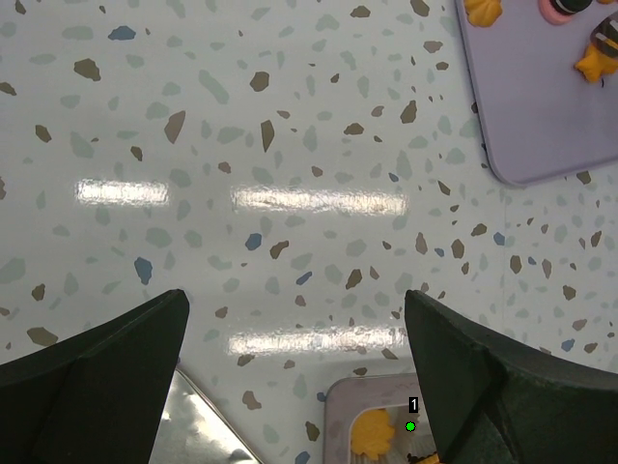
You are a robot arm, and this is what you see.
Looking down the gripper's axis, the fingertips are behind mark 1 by 0.010 m.
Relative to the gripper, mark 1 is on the right.
